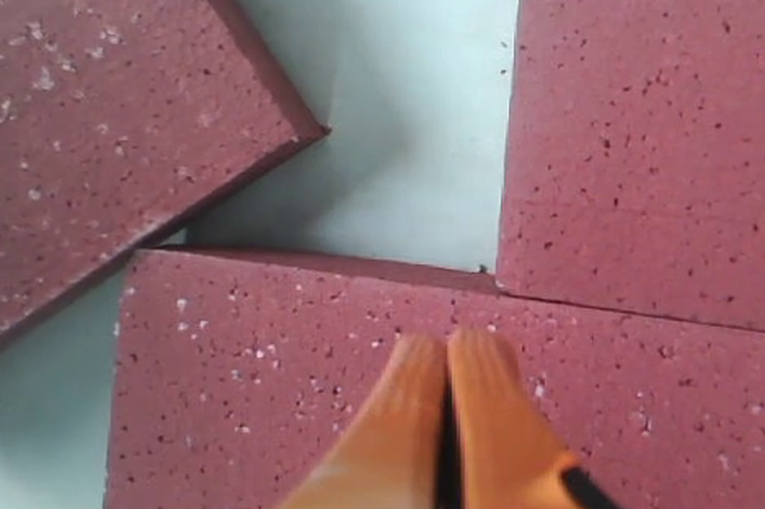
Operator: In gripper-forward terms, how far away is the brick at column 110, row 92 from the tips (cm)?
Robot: 13.3 cm or so.
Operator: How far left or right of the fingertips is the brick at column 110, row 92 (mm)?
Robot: That's 100 mm left.
